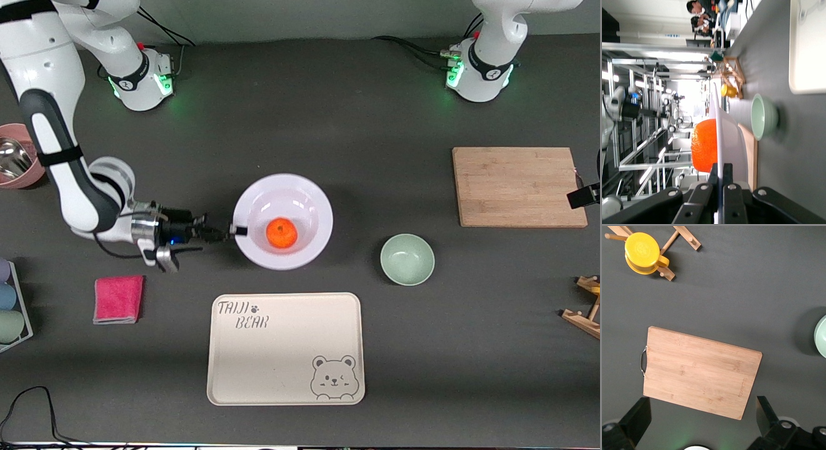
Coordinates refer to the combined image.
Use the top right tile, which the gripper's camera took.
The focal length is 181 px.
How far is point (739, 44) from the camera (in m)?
1.067
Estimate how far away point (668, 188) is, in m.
0.113
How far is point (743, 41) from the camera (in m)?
0.973
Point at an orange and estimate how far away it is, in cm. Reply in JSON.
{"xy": [703, 145], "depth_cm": 19.9}
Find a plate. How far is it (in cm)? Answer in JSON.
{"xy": [730, 140], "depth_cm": 18.1}
